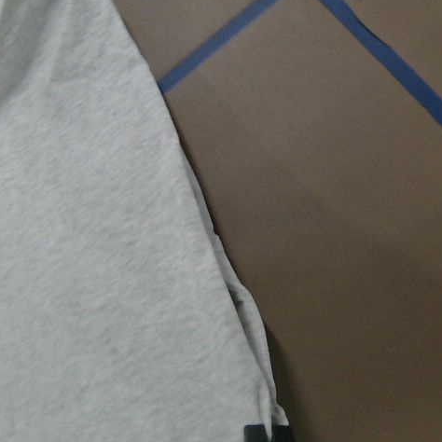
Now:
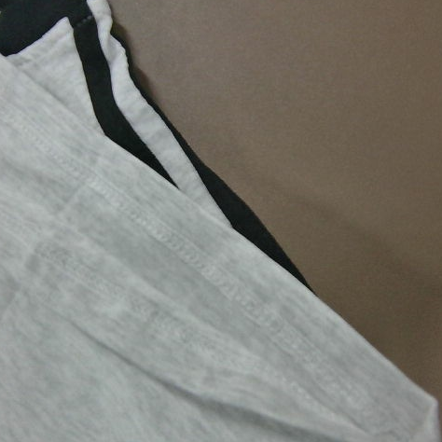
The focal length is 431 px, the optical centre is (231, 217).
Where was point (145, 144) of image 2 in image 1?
out of view
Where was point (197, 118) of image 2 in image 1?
out of view
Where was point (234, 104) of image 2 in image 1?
out of view
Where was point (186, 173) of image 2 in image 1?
out of view
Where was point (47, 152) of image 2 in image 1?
out of view
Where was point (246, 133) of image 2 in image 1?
out of view
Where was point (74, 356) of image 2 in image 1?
out of view
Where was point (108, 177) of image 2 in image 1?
out of view
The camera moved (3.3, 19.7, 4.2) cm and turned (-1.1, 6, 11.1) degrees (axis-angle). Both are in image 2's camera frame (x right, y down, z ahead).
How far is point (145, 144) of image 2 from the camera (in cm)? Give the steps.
In image 1: out of view, so can't triangulate
Estimated depth ~ 17.8 cm
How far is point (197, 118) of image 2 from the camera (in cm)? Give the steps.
In image 1: out of view, so can't triangulate
Estimated depth ~ 17.9 cm
